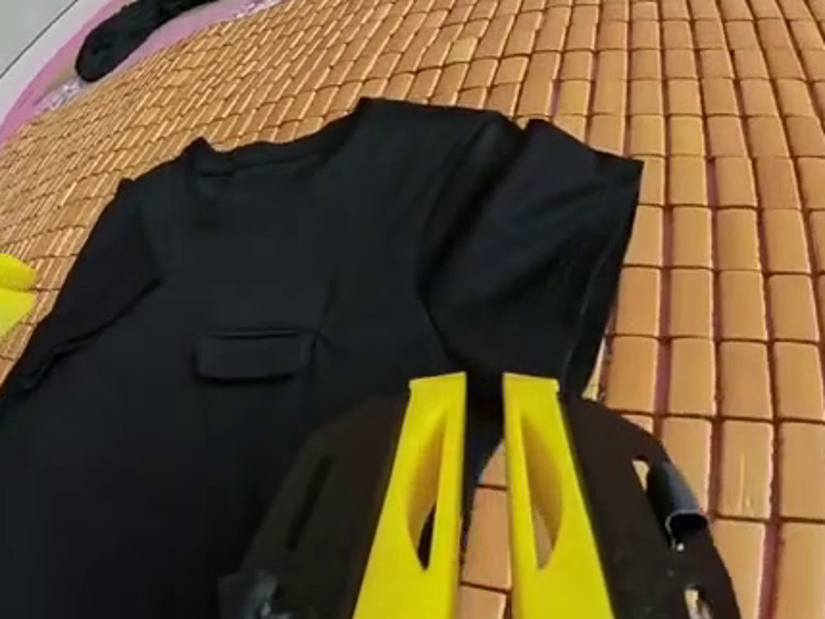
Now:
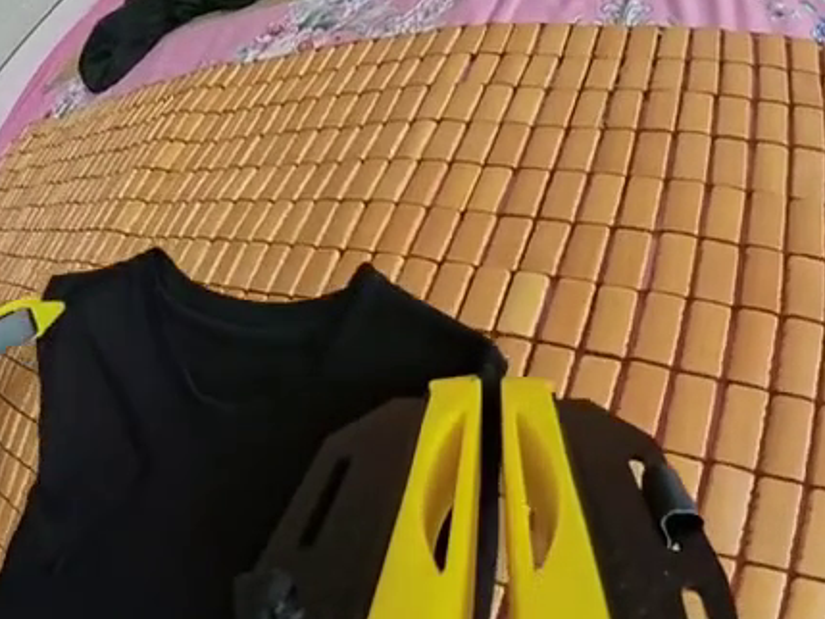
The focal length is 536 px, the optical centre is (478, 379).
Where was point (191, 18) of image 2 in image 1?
[180, 11]
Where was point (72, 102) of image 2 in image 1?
[68, 96]
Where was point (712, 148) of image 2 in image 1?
out of view
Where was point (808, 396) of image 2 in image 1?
[653, 51]
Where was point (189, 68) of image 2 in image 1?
[181, 40]
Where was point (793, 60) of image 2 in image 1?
out of view
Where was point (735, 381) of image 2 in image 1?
[604, 53]
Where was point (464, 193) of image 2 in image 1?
[417, 26]
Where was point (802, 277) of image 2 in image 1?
[640, 11]
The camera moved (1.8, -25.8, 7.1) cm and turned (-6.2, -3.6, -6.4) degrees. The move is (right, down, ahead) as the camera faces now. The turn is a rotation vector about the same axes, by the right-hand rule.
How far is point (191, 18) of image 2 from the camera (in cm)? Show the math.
Match in image 1: (180, 11)
Lens distortion: too large to triangulate
Depth by eye ≈ 64.7 cm
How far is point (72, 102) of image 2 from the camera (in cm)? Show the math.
Match in image 1: (68, 96)
Lens distortion: too large to triangulate
Depth by eye ≈ 71.0 cm
